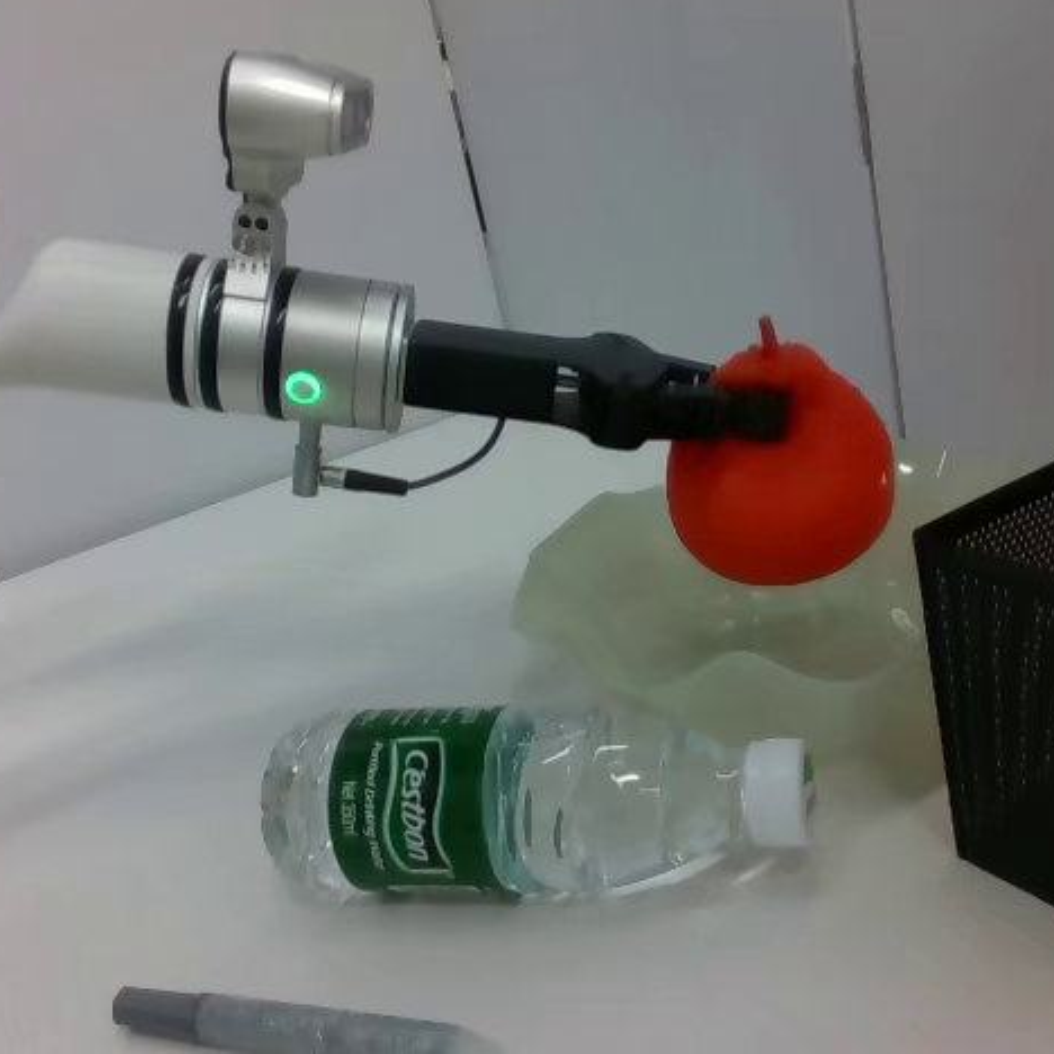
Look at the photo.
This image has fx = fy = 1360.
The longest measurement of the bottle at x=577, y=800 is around 17.9 centimeters.
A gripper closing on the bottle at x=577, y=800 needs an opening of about 5.8 centimeters.
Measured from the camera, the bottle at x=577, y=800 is 42.2 centimeters away.
